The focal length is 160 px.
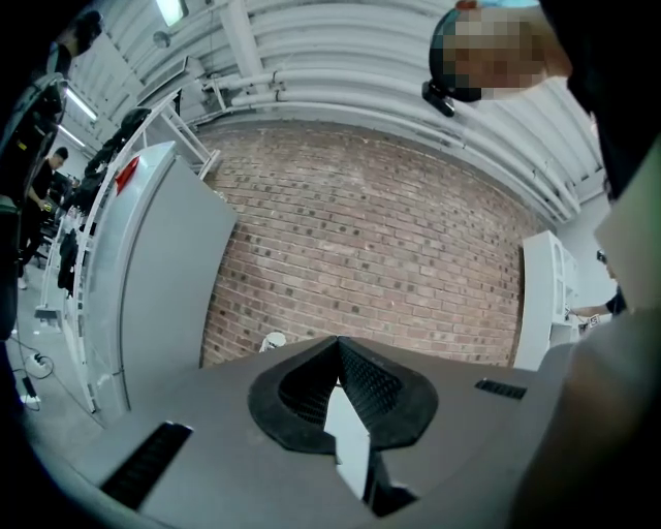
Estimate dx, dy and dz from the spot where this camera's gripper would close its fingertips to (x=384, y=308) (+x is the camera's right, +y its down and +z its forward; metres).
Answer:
(0.249, 0.187, 0.664)

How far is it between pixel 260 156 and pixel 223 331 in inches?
47.92

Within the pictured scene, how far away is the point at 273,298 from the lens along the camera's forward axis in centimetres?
78.5

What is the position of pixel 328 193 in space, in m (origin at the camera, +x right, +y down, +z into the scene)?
(-0.039, -0.417, 0.902)

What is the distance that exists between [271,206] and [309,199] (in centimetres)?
23.9

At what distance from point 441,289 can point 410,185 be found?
693mm

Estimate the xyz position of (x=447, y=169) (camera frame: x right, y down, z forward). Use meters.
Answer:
(0.885, -0.729, 0.968)

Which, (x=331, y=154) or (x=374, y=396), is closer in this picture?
(x=374, y=396)

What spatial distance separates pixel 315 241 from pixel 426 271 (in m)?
0.643

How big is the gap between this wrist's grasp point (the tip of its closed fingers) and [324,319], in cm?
70.0

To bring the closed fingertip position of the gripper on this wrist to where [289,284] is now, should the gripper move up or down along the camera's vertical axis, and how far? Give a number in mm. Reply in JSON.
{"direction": "down", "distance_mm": 65}

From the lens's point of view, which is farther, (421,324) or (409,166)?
(409,166)

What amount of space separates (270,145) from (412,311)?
1518mm

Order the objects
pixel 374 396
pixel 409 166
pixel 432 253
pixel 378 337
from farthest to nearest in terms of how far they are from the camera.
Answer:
1. pixel 409 166
2. pixel 432 253
3. pixel 378 337
4. pixel 374 396

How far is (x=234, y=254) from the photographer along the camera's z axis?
830mm

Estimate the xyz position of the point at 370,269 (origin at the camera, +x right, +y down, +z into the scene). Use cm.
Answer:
(18.5, 3.6, 81.4)

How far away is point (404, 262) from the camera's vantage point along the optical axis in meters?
0.820

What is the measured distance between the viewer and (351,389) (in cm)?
8.7

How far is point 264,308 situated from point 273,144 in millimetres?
1198

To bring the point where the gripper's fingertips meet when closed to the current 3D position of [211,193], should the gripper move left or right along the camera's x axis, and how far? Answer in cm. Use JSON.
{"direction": "left", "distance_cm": 57.0}

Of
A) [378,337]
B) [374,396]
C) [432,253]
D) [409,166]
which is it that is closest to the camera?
[374,396]

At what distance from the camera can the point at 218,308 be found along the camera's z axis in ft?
2.525

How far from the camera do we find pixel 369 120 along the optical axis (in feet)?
3.296

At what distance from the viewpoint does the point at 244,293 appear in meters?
0.788

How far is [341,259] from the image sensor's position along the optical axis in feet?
2.700

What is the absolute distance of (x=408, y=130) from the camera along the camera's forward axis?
1.003m

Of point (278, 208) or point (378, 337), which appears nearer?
point (378, 337)
